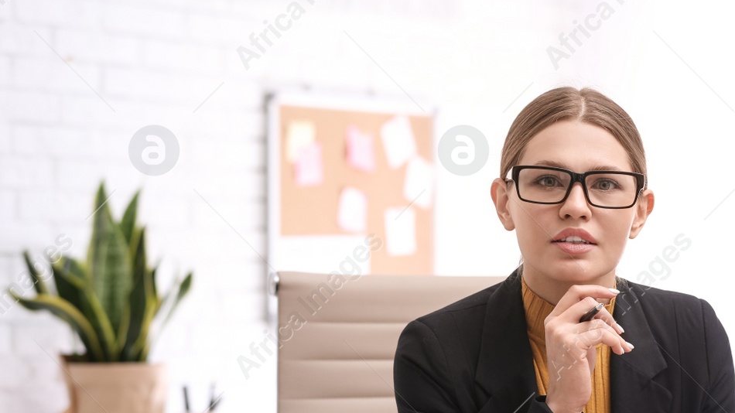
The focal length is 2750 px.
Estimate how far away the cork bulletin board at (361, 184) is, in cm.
469.3
